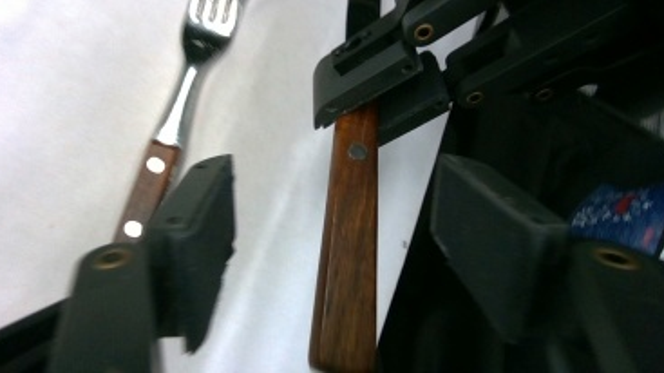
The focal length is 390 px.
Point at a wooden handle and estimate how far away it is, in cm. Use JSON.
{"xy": [342, 343], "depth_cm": 8.3}
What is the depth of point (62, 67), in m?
0.17
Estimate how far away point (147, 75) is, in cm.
18.0
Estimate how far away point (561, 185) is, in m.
0.25
